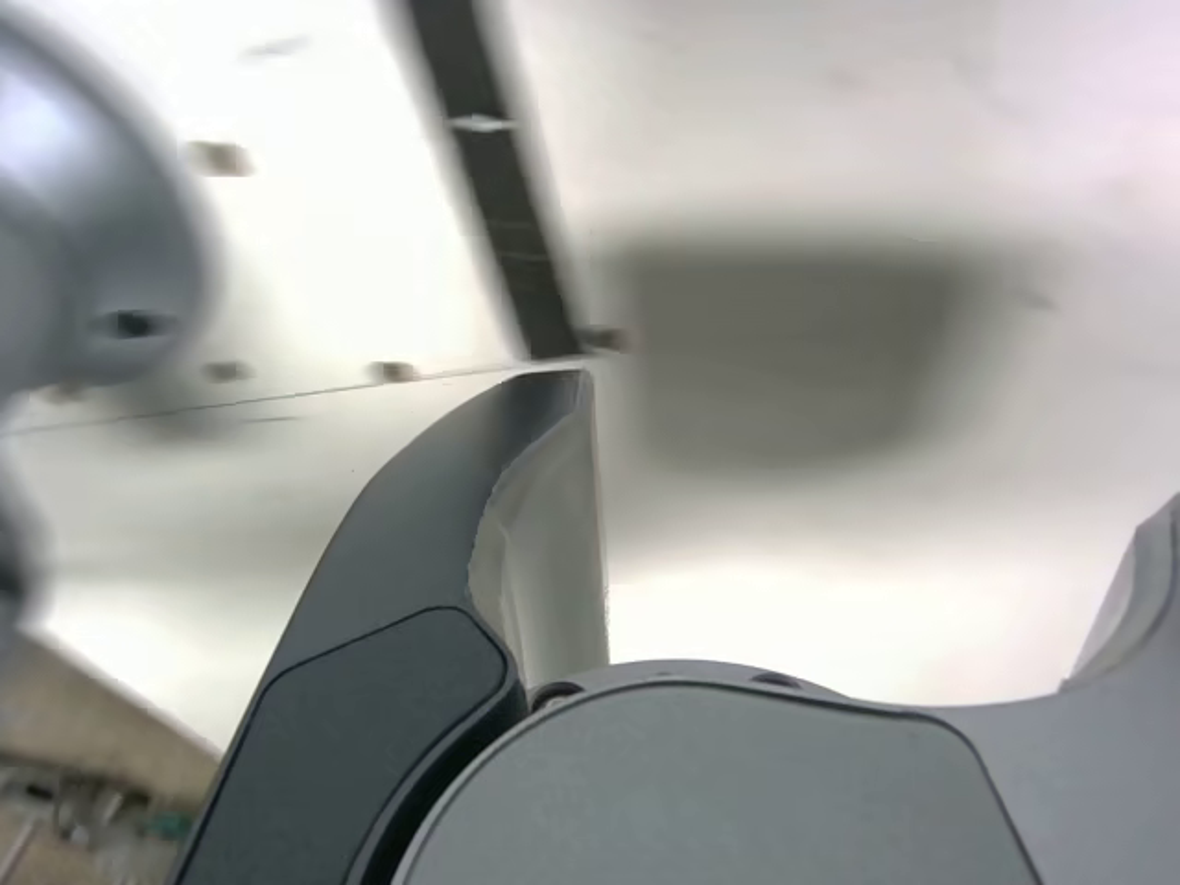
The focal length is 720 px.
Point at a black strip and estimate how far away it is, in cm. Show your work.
Location: (500, 176)
Edges: (469, 186), (525, 167)
Size in pixels = sqrt((525 - 469)^2 + (186 - 167)^2) = 59 px
True size: about 1.4 cm
Distance from the camera = focal length * true size / size in pixels = 720 * 1.4 / 59 = 17.1 cm
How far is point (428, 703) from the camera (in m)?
0.065
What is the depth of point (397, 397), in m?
0.218
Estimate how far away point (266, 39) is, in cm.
14.6
